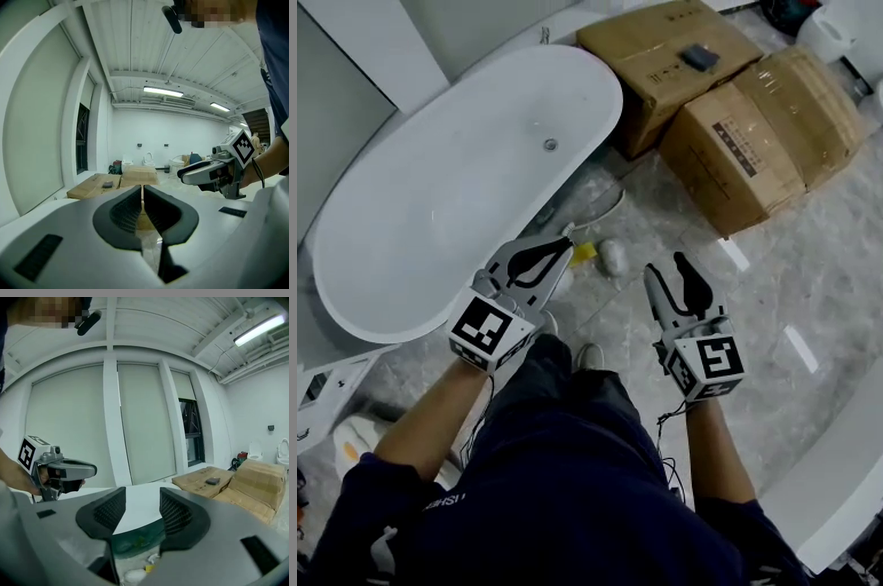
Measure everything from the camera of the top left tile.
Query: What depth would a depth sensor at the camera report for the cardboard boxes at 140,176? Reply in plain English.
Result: Approximately 1.24 m.
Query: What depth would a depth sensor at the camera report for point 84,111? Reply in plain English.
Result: Approximately 1.59 m.
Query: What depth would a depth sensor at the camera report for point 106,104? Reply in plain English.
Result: Approximately 2.22 m.
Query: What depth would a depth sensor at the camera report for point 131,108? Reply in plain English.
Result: Approximately 3.19 m.
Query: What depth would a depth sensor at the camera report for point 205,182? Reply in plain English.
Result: Approximately 0.15 m.
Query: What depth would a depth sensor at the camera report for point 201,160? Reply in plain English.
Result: Approximately 2.41 m.
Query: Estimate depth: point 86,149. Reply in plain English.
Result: Depth: 1.66 m.
